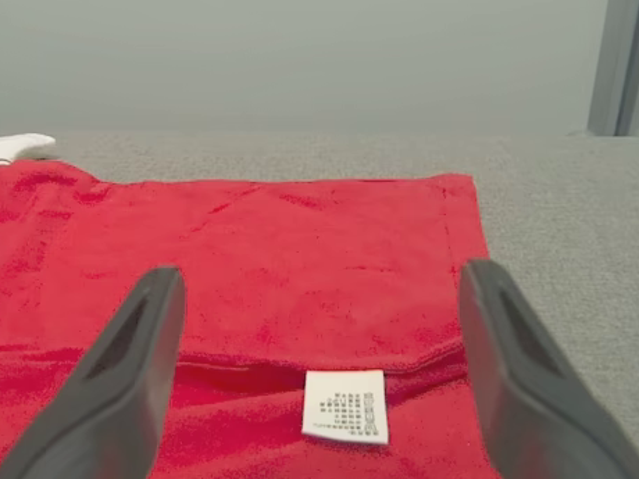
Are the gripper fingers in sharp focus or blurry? They are blurry.
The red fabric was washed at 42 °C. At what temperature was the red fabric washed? 42 °C
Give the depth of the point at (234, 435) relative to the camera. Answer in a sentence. By my estimate, the point at (234, 435) is 218 mm from the camera.
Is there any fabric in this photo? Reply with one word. Yes
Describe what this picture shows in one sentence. A piece of red fabric with a white tag lies on a grey surface, with two dark, blurry gripper fingers in the foreground.
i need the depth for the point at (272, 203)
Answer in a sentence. The camera's distance to the point at (272, 203) comes out to 353 mm.
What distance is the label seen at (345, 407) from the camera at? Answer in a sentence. The camera sees the label seen at (345, 407) at a depth of 217 mm.
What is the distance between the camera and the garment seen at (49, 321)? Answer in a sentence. From where the picture was taken, the garment seen at (49, 321) is about 278 mm away.
